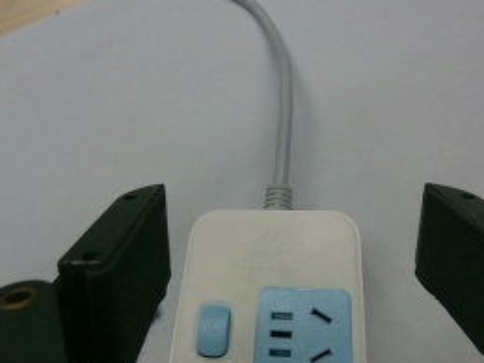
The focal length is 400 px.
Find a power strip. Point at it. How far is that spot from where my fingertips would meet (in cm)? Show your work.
Where the fingertips would meet: at (299, 205), depth: about 11.2 cm
Power strip: at (272, 267), depth: about 15.8 cm
Forward = object depth - fingertip depth = 15.8 - 11.2 = 4.6 cm
Right of the fingertips: about -0.6 cm
Down from the fingertips: about 2.7 cm
Straight-line distance = sqrt(forward^2 + right^2 + down^2) = sqrt(4.6^2 + (-0.6)^2 + 2.7^2) = 5.4 cm
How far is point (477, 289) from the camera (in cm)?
8.1
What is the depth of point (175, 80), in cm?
25.8
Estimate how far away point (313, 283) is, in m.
0.153
